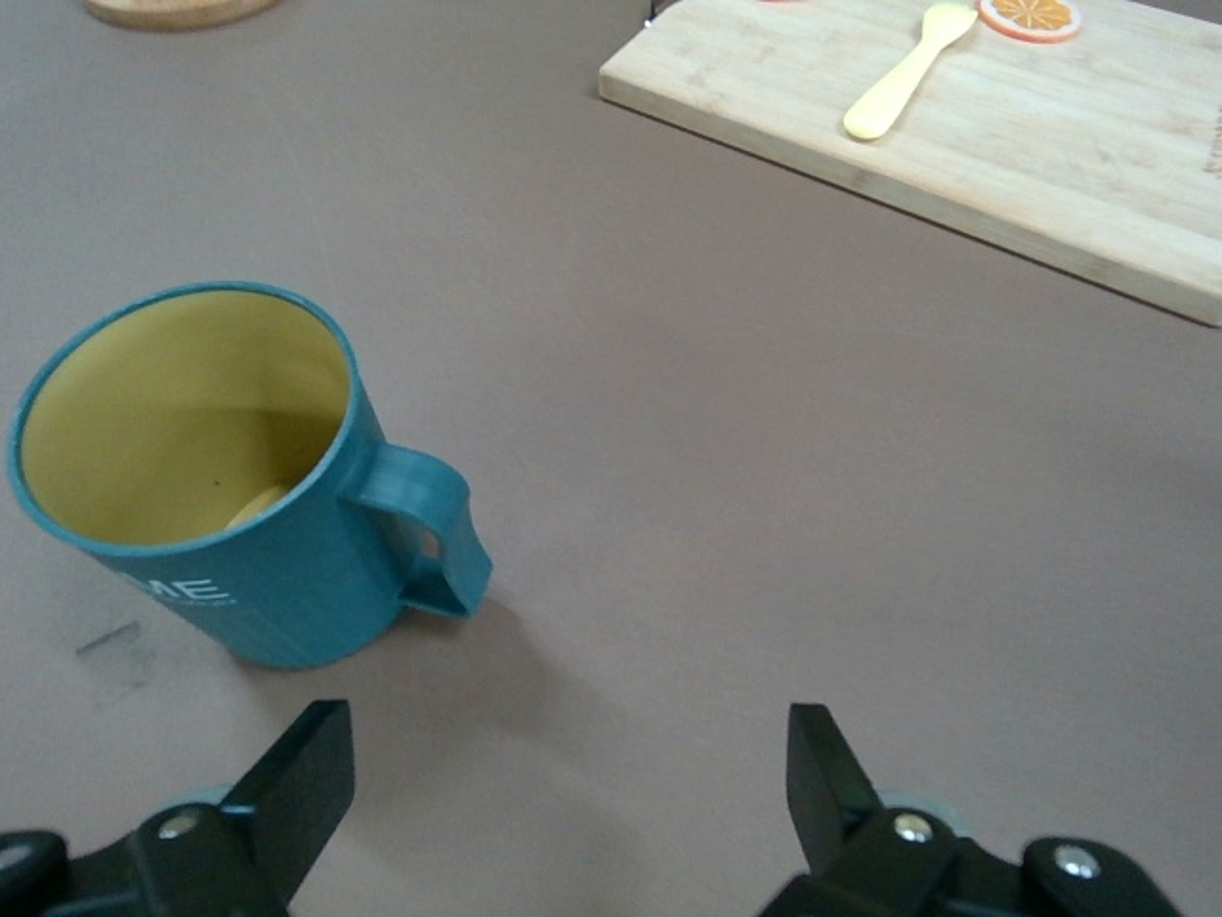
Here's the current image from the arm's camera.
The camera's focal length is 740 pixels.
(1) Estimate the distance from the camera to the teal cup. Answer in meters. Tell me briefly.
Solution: Approximately 0.231 meters.
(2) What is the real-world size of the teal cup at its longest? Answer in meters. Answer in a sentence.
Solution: I'd put the teal cup at 0.129 meters.
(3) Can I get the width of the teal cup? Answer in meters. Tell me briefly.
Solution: About 0.082 meters.
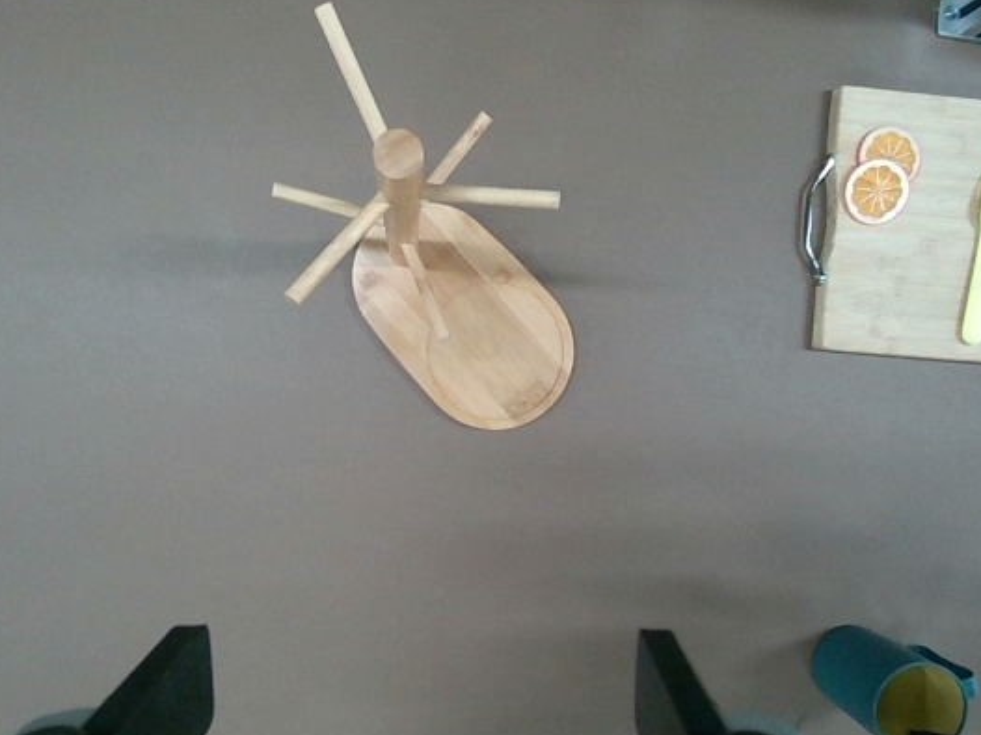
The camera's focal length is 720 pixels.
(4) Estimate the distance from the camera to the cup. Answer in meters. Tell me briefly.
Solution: Approximately 0.587 meters.
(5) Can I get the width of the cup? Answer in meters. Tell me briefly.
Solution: About 0.081 meters.
